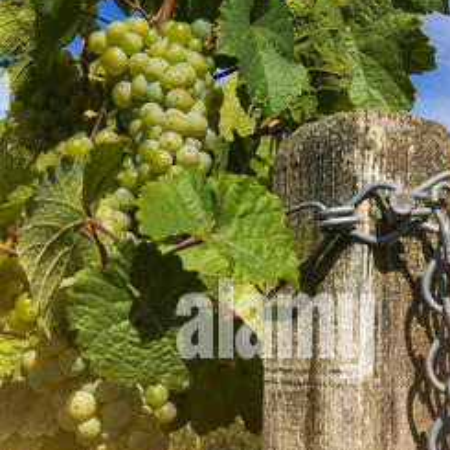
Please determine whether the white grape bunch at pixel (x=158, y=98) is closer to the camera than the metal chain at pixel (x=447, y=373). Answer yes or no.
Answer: No
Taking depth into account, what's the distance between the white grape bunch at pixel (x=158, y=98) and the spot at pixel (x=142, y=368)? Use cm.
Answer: 18.4 cm
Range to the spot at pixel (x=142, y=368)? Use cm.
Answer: 62.3 cm
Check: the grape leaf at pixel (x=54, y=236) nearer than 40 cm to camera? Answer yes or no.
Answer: No
